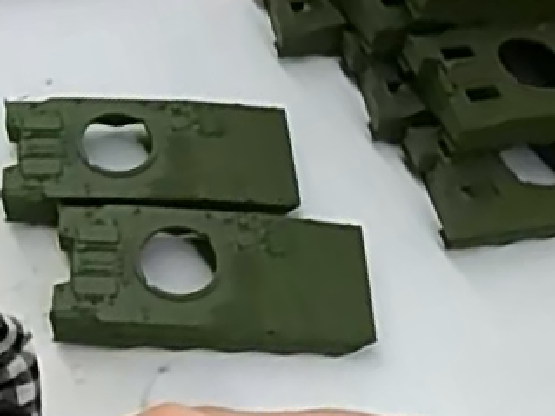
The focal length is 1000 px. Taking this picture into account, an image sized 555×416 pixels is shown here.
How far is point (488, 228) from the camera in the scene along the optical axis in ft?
1.196

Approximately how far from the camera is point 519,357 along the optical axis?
13.79 inches

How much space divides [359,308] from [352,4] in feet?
0.401

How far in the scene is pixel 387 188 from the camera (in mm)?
380

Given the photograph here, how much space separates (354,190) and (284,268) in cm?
5.0

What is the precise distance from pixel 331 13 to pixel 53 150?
0.425 ft

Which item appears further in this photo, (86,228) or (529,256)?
(529,256)

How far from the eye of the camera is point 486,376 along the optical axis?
343mm

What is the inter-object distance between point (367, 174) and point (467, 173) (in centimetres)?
3.6

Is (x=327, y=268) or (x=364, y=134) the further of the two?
(x=364, y=134)

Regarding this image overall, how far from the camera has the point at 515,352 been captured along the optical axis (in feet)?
1.152

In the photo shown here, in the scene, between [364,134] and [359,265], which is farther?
[364,134]

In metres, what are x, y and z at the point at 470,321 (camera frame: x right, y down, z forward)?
(0.064, 0.038, 0.354)

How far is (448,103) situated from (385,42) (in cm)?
3.7

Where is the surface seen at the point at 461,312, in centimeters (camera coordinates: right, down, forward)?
(6.2, 3.5, 35.6)

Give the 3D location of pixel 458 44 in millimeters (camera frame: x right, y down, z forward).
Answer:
(65, -60, 375)

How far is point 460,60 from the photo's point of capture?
37.1 cm

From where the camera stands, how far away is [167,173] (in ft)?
1.158

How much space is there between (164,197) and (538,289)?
13.4 cm

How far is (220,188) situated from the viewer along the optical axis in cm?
35.4

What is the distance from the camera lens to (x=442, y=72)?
0.367 metres
